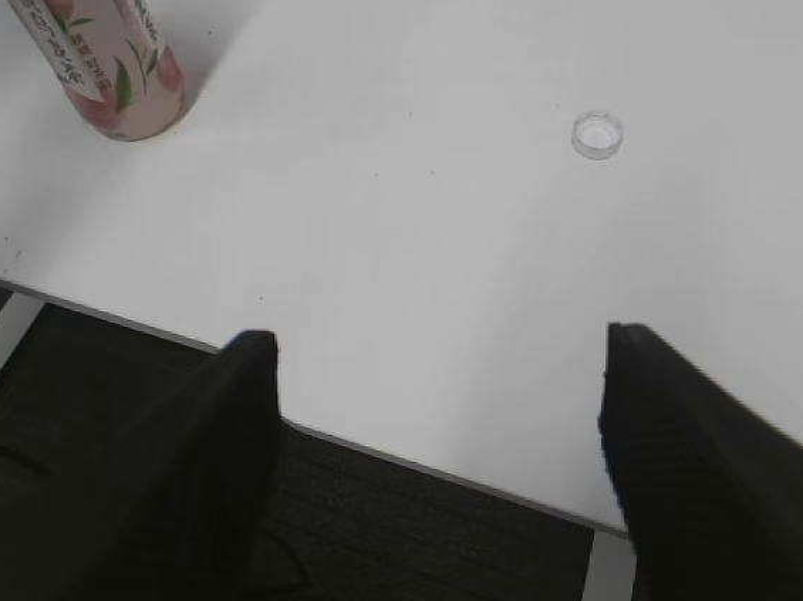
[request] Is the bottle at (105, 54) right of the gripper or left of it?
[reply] left
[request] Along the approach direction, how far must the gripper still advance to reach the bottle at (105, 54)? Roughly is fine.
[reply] The bottle at (105, 54): 11 inches.
